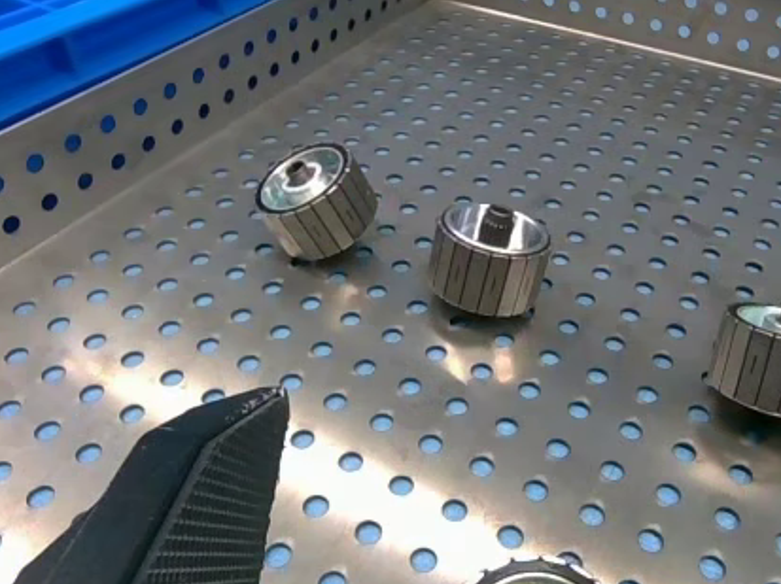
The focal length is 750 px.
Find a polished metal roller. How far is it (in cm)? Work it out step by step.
Location: (316, 201)
Edge pixels: (269, 230), (364, 175)
Span in pixels = √((364 − 269)² + (230 − 175)²) = 110 px
Physical span ≈ 3.8 cm
Depth = focal length × physical span ÷ span in pixels = 750 × 3.8 ÷ 110 = 25.9 cm
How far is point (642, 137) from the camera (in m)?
0.344
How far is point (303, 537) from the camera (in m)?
0.188
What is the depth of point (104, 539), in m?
0.064
